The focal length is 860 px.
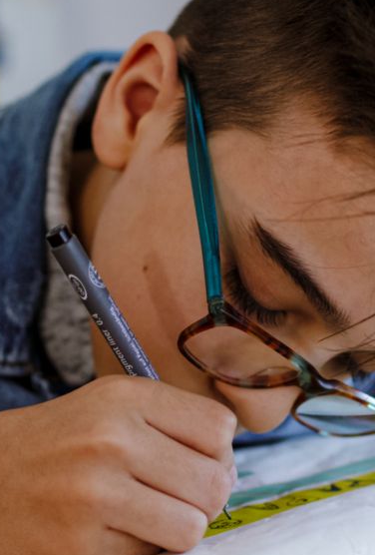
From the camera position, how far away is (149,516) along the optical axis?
16.1 inches

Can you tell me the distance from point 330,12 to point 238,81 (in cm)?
8

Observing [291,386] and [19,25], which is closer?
[291,386]

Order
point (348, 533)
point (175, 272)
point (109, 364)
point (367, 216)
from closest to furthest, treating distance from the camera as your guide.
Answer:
1. point (348, 533)
2. point (367, 216)
3. point (175, 272)
4. point (109, 364)

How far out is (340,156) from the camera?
496 mm

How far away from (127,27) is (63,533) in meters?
1.67

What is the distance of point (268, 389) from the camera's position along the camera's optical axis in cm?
58

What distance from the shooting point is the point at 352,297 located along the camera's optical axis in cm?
50

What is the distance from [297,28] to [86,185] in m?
0.27

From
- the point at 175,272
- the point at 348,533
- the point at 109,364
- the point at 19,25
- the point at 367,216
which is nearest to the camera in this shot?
the point at 348,533

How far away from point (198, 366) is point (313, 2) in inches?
9.9

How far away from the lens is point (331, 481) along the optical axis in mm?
554

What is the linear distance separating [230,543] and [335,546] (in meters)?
0.05

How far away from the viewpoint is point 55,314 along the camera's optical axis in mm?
711

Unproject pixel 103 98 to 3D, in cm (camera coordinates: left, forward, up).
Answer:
(7, 71, 15)

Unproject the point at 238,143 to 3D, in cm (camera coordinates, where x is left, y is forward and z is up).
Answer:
(-3, 57, 9)

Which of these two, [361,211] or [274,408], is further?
[274,408]

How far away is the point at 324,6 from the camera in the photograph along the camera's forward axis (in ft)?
1.82

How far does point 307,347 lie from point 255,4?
0.26m

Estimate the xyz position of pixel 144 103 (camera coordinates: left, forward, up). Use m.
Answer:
(0.03, 0.70, 0.14)

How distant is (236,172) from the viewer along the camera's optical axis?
0.55m

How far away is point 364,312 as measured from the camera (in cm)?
51
